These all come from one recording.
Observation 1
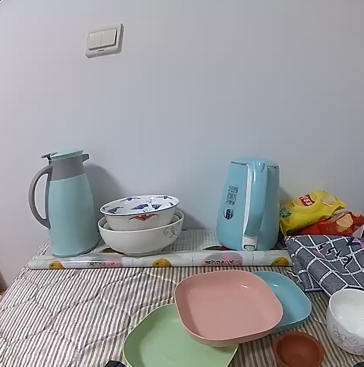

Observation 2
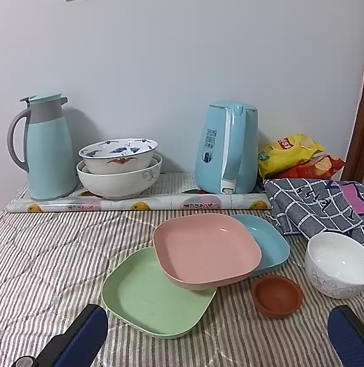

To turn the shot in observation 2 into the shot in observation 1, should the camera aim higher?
Yes.
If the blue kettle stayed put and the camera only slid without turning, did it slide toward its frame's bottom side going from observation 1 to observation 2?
Yes.
